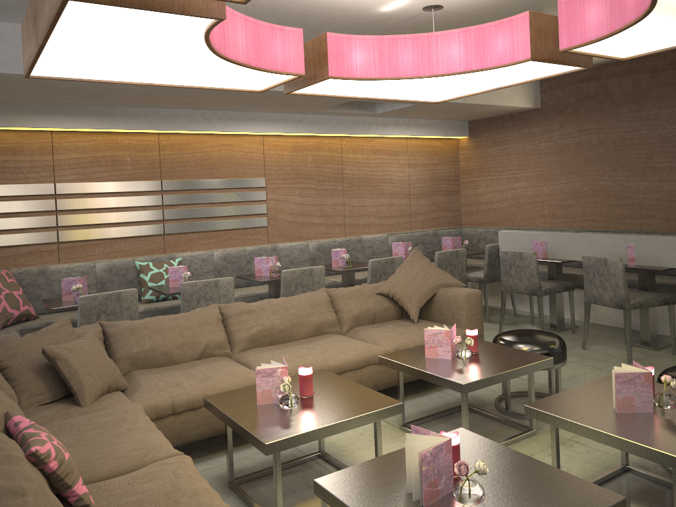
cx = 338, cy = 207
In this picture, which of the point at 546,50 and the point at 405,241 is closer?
the point at 546,50

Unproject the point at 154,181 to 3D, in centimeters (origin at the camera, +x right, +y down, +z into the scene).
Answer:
(-170, -24, 540)

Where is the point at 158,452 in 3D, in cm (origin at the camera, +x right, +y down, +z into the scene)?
(-68, 92, 219)

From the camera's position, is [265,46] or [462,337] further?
[462,337]

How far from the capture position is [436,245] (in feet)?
23.3

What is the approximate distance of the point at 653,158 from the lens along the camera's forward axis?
545 centimetres

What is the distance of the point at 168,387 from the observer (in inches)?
115

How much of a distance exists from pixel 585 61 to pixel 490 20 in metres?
1.38

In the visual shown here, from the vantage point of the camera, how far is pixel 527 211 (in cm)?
669

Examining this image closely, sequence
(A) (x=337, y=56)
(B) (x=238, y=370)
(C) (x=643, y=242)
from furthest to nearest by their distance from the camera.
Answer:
(C) (x=643, y=242)
(B) (x=238, y=370)
(A) (x=337, y=56)

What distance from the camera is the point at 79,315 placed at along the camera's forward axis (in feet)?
12.0

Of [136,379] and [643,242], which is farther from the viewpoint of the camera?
[643,242]

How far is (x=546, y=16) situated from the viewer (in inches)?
108

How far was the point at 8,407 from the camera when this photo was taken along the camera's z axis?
211 centimetres

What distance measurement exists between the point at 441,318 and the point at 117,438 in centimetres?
241

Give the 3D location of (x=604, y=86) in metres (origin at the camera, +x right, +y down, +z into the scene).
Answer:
(2.66, -1.21, 5.83)

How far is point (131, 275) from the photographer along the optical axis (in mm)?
5129

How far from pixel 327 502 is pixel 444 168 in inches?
234

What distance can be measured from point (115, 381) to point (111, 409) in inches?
11.5

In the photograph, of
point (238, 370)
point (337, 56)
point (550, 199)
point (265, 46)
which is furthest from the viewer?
point (550, 199)

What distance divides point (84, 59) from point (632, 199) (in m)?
5.12

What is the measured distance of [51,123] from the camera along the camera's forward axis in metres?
4.79

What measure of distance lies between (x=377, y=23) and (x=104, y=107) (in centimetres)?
250
